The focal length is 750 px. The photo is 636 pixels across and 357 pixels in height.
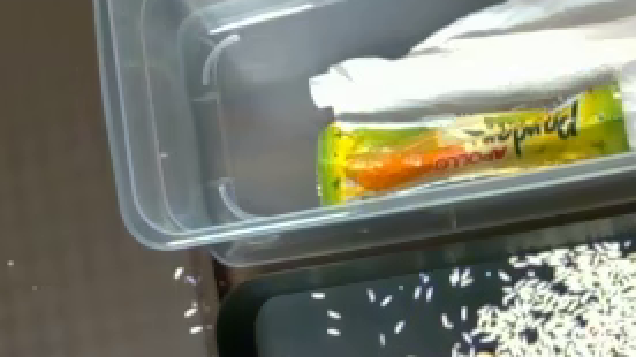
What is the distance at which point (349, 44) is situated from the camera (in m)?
0.39

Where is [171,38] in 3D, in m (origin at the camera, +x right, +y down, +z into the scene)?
(-0.072, -0.068, 0.359)

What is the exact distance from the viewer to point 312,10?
39.4cm

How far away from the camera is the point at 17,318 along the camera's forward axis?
0.39 metres

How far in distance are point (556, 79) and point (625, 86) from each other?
0.094 feet

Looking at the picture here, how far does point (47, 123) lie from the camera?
404mm

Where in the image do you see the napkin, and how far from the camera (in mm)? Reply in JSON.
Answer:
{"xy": [634, 14], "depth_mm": 359}

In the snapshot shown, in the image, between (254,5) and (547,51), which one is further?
(254,5)

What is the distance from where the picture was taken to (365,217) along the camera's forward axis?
1.042ft

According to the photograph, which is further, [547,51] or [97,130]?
[97,130]

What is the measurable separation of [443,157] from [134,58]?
0.15 m

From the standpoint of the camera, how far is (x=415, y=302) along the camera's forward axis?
1.201 feet

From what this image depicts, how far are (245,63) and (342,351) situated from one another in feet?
0.51

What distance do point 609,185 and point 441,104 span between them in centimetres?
8.5

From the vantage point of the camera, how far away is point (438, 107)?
357 mm

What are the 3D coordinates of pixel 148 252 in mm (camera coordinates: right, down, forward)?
(-89, 39, 385)

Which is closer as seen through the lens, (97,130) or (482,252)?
(482,252)

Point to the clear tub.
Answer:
(169, 118)

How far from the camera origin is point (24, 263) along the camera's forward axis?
0.39 metres
